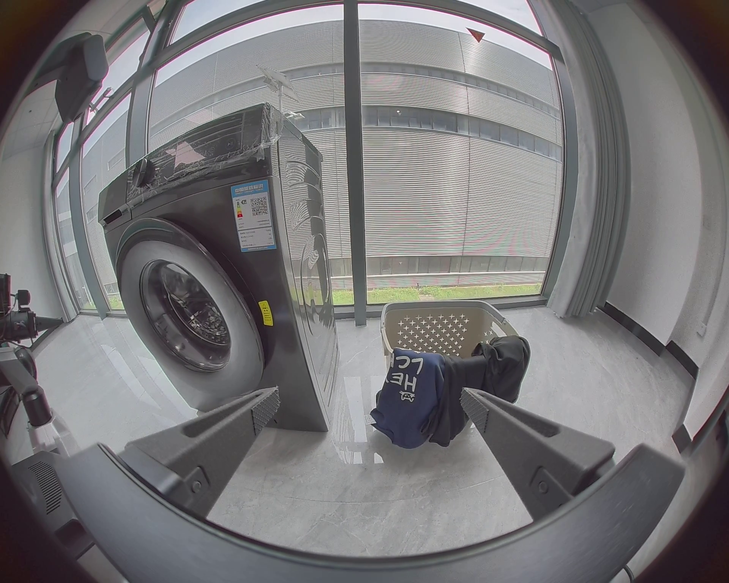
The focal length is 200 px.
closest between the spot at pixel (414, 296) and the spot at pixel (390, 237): the spot at pixel (390, 237)
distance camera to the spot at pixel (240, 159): 230 mm
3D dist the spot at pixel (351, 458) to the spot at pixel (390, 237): 1037 mm
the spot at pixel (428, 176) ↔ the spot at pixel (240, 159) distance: 997 mm
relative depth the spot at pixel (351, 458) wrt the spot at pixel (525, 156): -386 mm
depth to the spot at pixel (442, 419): 420 mm
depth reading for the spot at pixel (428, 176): 957 mm
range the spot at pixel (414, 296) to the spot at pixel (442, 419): 908 mm
